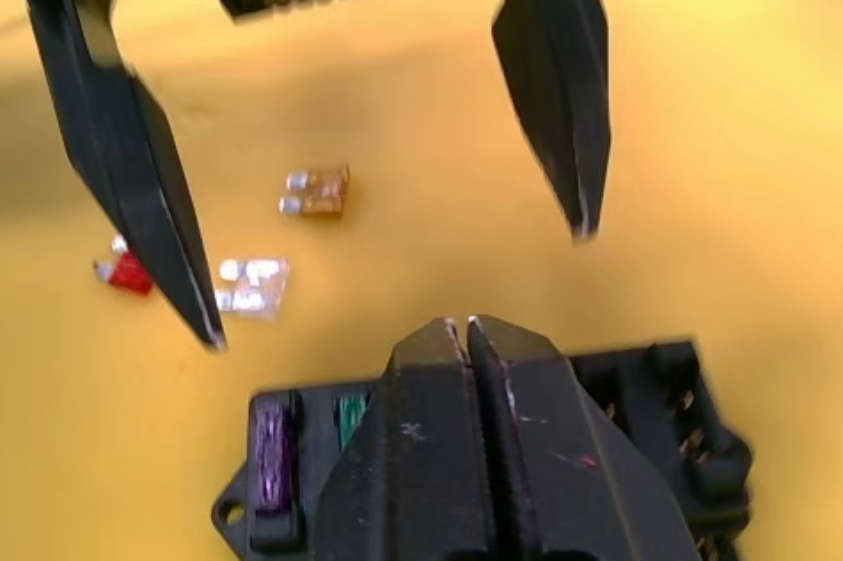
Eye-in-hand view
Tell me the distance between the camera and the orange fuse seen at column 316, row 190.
0.195 m
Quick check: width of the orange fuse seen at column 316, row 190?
0.018 m
